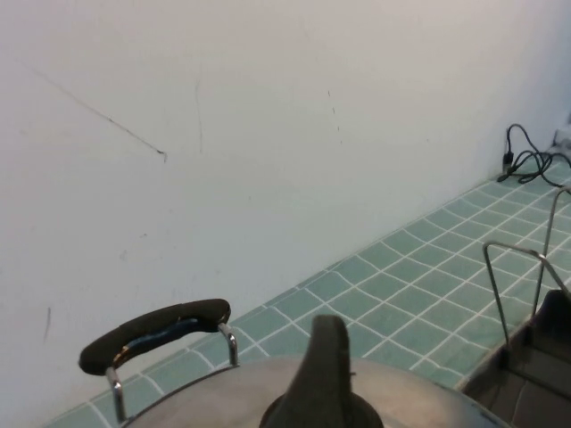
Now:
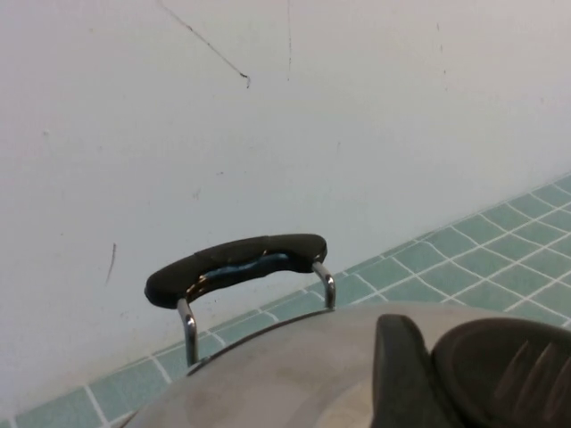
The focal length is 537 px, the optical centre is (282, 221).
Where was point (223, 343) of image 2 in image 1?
[155, 386]
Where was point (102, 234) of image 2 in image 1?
[37, 299]
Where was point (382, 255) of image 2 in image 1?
[297, 286]
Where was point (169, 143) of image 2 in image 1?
[94, 215]
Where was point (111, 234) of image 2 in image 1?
[46, 298]
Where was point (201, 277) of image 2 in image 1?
[124, 348]
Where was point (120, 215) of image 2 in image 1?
[54, 281]
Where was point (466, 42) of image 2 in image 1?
[351, 103]
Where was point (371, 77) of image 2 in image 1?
[272, 140]
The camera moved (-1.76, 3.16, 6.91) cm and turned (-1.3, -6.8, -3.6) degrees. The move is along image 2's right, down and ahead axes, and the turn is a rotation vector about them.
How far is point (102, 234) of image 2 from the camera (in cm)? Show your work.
In image 1: (37, 299)
Lens distortion: small
Corrected for the turn = (37, 299) rotated by (1.3, 6.8, 3.6) degrees = (107, 271)
Parallax in y = 271 - 234 = 37 px
Pixels from centre = 271 - 221 = 50 px
Depth = (focal length * move down - pixels from centre * move ahead) / parallax = (537 * 3.16 - 50 * 6.91) / 37 = (1696.92 - 345.5) / 37 = 1351.42 / 37 = 36.5 cm
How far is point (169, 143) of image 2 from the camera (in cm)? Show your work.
In image 1: (94, 215)
Lens distortion: small
Corrected for the turn = (94, 215) rotated by (1.3, 6.8, 3.6) degrees = (164, 194)
Parallax in y = 194 - 143 = 51 px
Pixels from centre = 194 - 221 = -27 px
Depth = (focal length * move down - pixels from centre * move ahead) / parallax = (537 * 3.16 - (-27) * 6.91) / 51 = (1696.92 - (-186.57)) / 51 = 1883.49 / 51 = 36.9 cm
